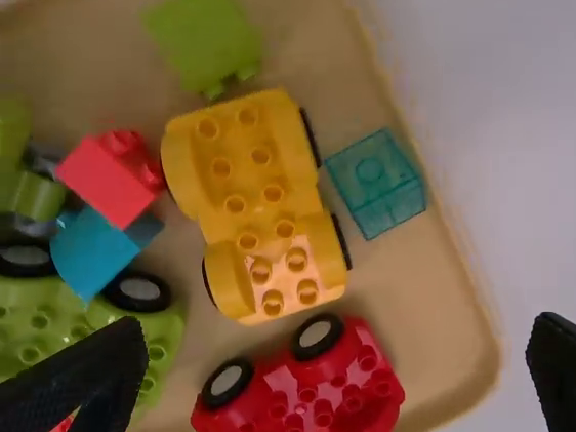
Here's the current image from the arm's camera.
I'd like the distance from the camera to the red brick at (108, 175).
Approx. 147 millimeters
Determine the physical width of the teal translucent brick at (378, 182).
Approx. 37 millimeters
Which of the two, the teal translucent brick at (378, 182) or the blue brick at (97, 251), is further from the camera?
The teal translucent brick
